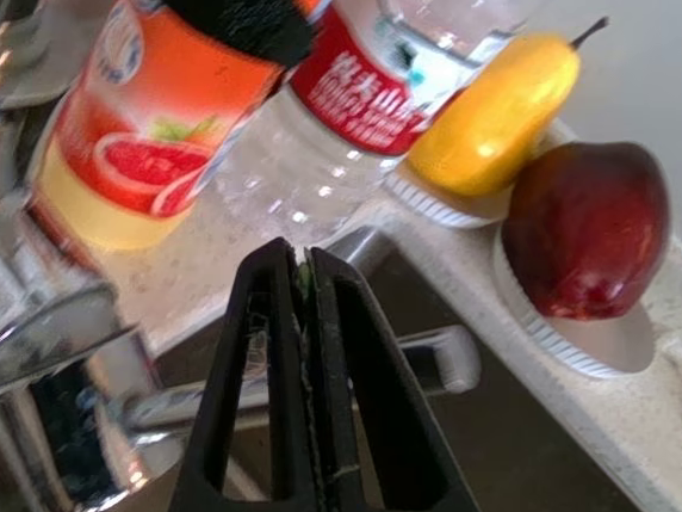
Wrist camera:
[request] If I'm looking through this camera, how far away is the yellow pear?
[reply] It's 38.9 cm away.
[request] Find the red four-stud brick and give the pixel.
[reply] This image doesn't seem to have a red four-stud brick in it.
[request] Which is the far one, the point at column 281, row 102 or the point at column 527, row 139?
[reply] My answer is the point at column 527, row 139.
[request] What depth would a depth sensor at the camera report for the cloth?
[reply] I can't spot any cloth.
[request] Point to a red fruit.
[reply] column 587, row 224
